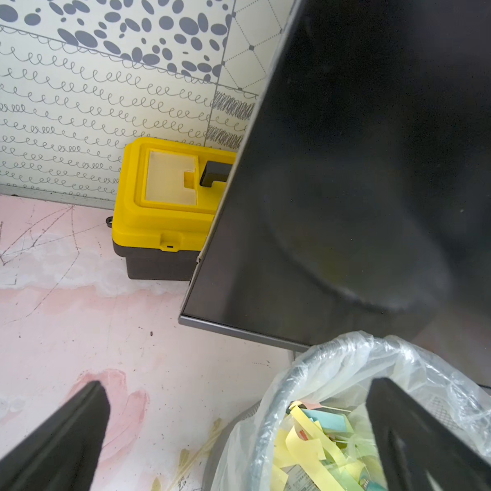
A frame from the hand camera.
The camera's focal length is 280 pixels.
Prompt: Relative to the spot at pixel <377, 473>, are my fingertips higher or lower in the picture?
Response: Higher

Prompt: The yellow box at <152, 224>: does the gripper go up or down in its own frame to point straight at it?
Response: Down

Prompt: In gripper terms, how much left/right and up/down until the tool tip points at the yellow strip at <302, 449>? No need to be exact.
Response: 71 mm right; 246 mm down

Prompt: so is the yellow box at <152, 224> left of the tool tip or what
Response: Yep

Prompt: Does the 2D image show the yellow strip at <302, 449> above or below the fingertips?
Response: Below

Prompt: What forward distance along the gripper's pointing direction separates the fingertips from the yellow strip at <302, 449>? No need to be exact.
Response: 112 mm

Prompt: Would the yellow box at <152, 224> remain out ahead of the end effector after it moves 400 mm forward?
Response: Nope

